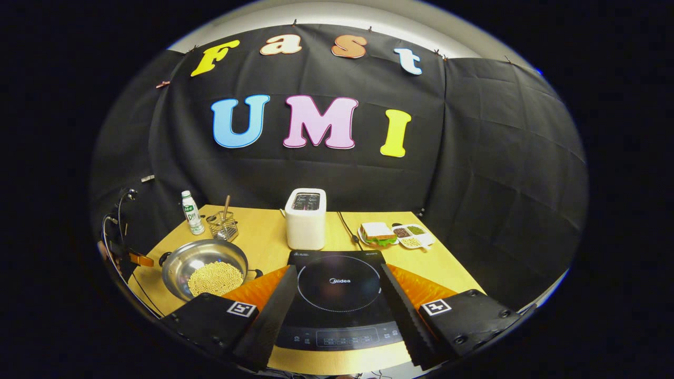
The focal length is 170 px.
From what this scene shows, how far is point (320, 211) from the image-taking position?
0.504 meters

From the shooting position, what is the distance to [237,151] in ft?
2.479

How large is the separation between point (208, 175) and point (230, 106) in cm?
45.4

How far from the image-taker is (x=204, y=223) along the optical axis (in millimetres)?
597

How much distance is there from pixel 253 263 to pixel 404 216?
0.707 meters

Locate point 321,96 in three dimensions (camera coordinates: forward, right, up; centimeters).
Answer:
(72.2, -8.6, 56.0)

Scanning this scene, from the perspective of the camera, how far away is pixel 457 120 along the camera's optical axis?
773 millimetres

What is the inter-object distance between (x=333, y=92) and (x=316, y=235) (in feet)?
2.508

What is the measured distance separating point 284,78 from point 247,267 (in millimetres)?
933

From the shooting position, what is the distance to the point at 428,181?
1.020 meters

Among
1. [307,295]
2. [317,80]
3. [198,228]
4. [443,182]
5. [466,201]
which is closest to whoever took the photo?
[307,295]

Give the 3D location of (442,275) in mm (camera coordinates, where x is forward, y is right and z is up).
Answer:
(395, 320, -284)

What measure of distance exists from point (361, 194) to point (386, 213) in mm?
213

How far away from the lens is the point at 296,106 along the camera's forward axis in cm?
72.3

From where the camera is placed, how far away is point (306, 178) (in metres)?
0.882

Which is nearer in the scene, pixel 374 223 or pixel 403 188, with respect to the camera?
pixel 374 223

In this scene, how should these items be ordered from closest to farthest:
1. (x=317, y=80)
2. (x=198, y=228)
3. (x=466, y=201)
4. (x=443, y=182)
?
(x=198, y=228)
(x=317, y=80)
(x=466, y=201)
(x=443, y=182)

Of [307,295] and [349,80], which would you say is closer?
[307,295]

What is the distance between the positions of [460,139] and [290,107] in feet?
3.257

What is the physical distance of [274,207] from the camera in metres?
0.913

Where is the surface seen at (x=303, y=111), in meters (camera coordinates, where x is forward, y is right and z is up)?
(0.739, -0.174, 0.469)

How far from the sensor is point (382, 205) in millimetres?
1023

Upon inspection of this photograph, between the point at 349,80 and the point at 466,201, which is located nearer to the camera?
the point at 349,80
